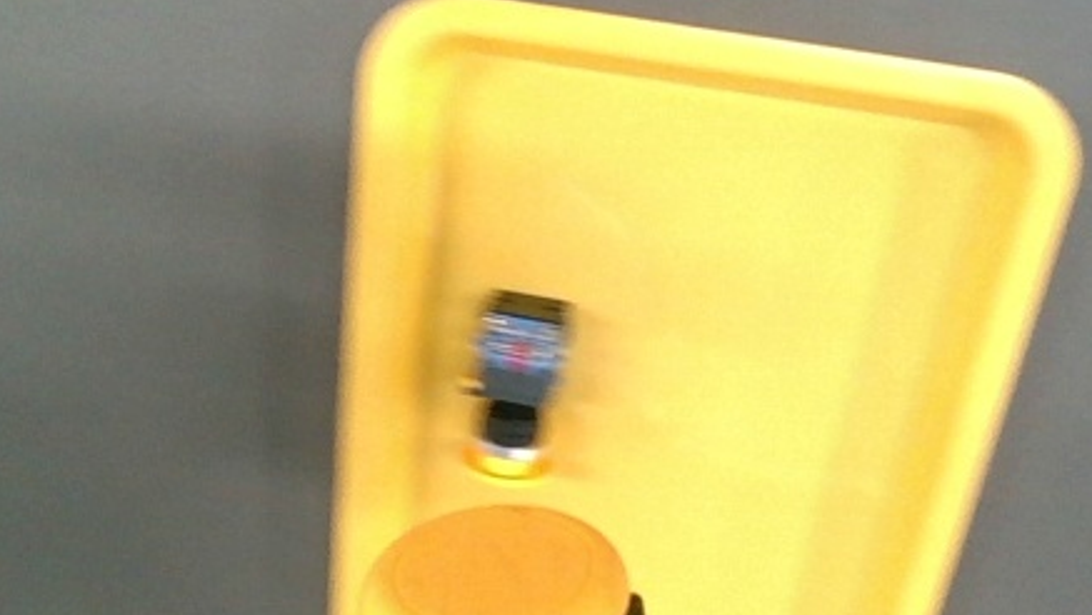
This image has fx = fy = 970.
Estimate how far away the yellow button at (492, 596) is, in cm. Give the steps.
True size: about 3.7 cm
Edges: (363, 596), (628, 596)
Size in pixels = 628 - 363 = 265 px
Distance = focal length * true size / size in pixels = 970 * 3.7 / 265 = 13.5 cm
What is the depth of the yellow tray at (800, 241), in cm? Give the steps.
True size: about 26.8 cm
Edges: (345, 329), (995, 428)
Size in pixels = sqrt((995 - 345)^2 + (428 - 329)^2) = 657 px
Distance = focal length * true size / size in pixels = 970 * 26.8 / 657 = 39.6 cm
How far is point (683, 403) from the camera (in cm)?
42.9
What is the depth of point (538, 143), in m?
0.396
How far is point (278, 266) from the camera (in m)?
0.433
